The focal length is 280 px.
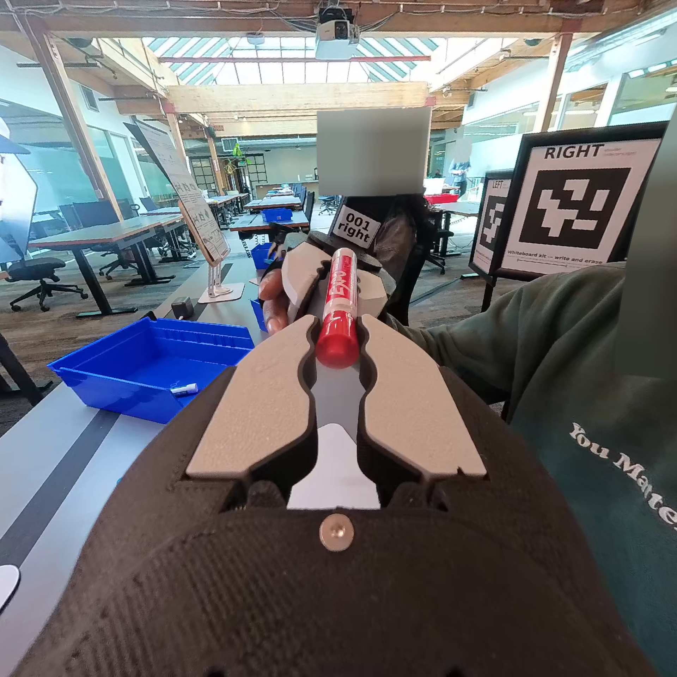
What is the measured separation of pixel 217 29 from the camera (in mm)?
3707

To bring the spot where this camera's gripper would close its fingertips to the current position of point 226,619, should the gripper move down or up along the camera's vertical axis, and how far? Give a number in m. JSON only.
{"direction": "down", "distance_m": 0.049}

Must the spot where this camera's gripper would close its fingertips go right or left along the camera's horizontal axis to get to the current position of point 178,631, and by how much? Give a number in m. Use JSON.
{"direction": "left", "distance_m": 0.022}

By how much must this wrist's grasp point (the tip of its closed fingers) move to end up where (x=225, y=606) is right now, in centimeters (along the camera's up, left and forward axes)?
(-4.8, 1.6, -10.3)

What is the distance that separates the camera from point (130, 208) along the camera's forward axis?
4926 millimetres

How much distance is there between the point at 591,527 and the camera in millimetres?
271

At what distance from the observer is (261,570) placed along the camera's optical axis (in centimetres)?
4.5

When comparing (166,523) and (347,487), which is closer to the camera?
(166,523)

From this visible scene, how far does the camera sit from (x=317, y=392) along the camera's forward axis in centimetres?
56.4

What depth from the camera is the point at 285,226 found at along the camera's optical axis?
2.689 metres

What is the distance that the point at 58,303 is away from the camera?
3352mm

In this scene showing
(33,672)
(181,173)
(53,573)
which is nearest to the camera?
(33,672)

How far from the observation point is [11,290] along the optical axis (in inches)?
145.20

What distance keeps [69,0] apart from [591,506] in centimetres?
607.7

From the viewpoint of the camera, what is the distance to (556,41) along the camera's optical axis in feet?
14.106

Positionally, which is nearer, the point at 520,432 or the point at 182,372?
the point at 520,432

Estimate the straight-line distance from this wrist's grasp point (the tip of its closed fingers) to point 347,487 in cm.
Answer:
32.2

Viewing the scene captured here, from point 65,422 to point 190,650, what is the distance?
701mm

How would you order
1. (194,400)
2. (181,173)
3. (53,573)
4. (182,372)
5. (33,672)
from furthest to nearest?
(181,173) → (182,372) → (53,573) → (194,400) → (33,672)

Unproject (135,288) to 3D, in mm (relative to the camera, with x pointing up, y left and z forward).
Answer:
(653, 2637, 3691)

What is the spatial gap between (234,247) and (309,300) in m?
4.475

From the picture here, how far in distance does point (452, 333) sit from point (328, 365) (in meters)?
0.380

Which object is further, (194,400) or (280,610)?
(194,400)

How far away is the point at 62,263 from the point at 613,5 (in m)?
8.014

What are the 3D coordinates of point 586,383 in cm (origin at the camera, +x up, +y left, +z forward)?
(-4.9, -27.3, 31.3)

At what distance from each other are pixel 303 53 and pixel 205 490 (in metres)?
7.052

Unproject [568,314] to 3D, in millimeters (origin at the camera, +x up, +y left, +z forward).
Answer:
(29, -278, 343)
